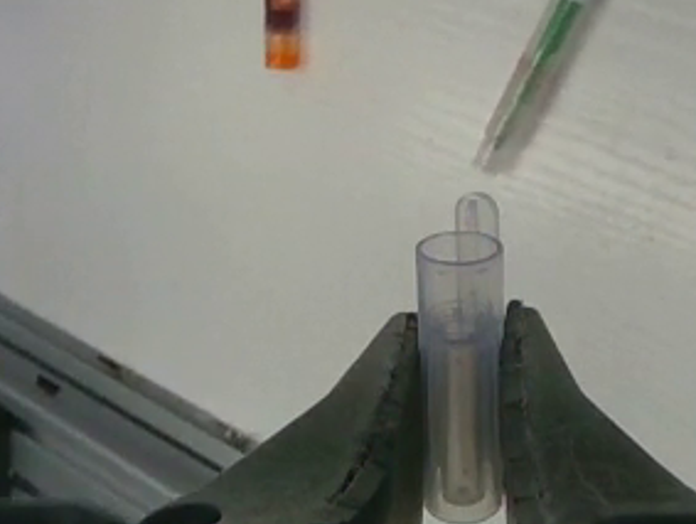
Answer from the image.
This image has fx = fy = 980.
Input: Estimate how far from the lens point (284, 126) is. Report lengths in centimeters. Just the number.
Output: 30.2
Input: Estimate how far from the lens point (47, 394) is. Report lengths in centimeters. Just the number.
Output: 41.9
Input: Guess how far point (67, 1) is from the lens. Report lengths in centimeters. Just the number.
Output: 34.9
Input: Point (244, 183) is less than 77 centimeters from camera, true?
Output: Yes.
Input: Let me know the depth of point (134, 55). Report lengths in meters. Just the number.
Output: 0.335
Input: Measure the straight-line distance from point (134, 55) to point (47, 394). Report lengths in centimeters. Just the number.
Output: 15.6
